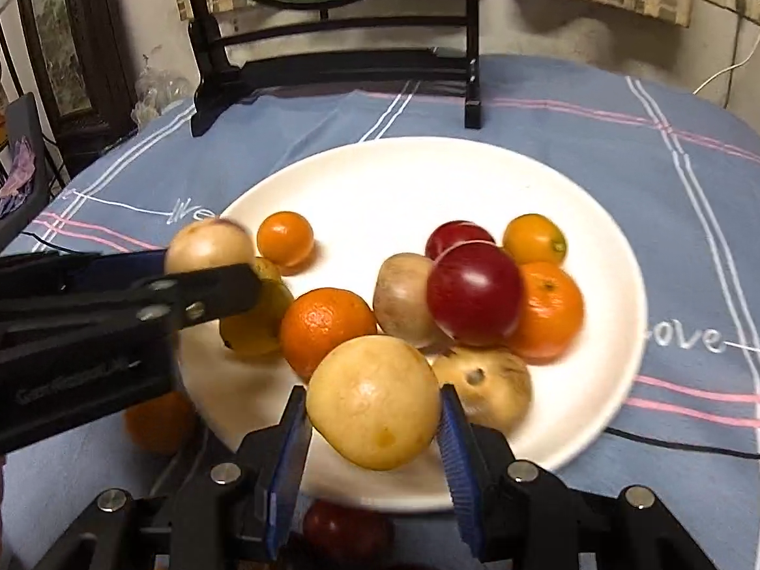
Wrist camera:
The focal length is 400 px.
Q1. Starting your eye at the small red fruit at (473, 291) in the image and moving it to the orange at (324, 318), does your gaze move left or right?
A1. Left

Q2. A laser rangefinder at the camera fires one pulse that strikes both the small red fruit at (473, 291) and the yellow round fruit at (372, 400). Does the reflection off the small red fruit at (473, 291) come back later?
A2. Yes

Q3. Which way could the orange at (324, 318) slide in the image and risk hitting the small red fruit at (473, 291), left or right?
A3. Right

